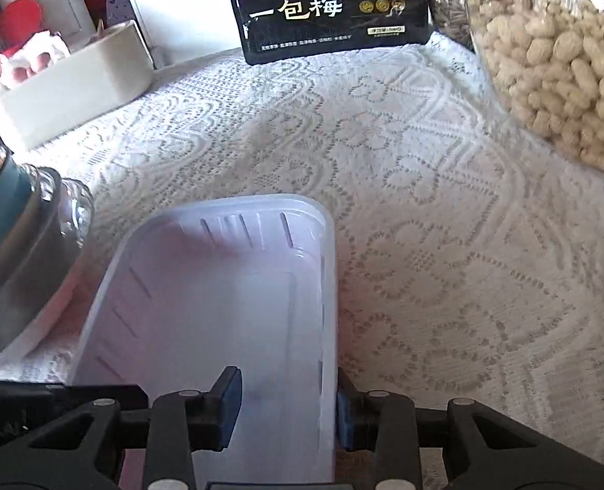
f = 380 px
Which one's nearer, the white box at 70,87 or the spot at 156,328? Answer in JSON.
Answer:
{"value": "spot at 156,328"}
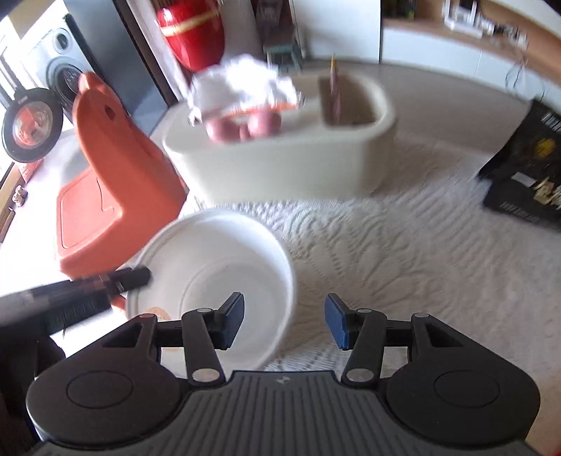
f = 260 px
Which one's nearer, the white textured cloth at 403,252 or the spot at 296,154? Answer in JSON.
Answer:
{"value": "spot at 296,154"}
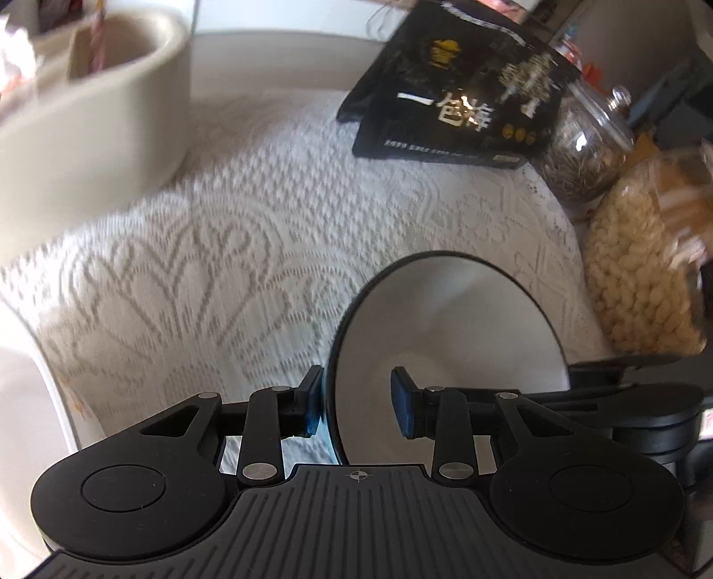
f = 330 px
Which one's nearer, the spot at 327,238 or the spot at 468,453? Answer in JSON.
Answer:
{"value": "spot at 468,453"}
